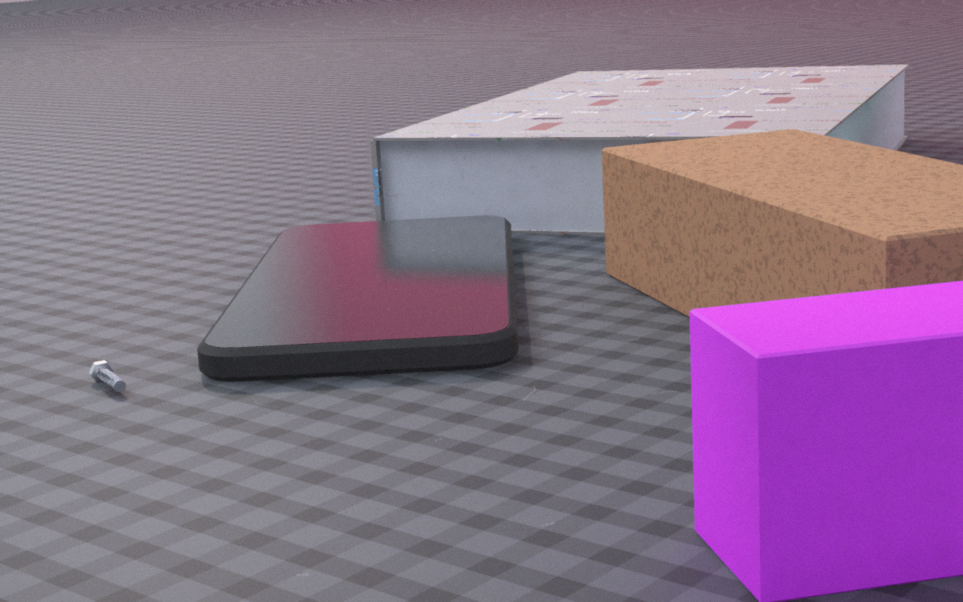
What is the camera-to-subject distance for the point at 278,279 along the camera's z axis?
0.42 metres

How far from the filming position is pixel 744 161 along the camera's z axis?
39.1 cm

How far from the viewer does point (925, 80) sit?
89.8cm

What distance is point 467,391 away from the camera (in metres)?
0.34

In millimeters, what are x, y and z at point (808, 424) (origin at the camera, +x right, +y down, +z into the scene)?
(47, 18, 216)

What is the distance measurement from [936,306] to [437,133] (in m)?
0.31

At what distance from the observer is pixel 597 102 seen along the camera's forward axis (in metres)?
0.59

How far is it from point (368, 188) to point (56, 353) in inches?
9.80

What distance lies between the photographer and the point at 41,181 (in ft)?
2.28

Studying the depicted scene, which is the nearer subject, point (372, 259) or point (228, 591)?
point (228, 591)

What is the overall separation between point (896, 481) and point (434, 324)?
15.9 centimetres

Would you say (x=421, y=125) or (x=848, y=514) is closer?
(x=848, y=514)

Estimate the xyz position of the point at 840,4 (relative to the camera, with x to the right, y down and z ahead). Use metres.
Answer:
(0.415, -0.343, 1.741)

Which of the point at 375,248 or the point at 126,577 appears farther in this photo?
the point at 375,248

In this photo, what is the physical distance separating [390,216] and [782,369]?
1.067ft

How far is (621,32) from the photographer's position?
1472mm

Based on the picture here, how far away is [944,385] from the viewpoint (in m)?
0.22
